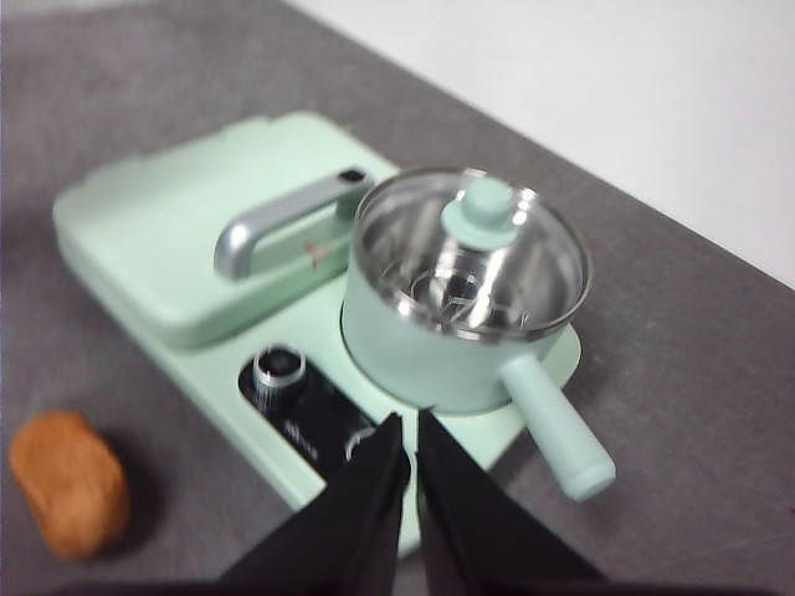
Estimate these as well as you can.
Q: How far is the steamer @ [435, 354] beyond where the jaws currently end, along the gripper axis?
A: approx. 0.194 metres
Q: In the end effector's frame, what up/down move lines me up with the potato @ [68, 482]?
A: down 0.139 metres
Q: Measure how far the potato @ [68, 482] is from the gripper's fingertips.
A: approx. 0.280 metres
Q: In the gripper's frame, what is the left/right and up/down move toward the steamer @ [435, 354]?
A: right 0.016 metres, down 0.081 metres
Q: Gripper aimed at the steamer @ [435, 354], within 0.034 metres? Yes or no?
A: no
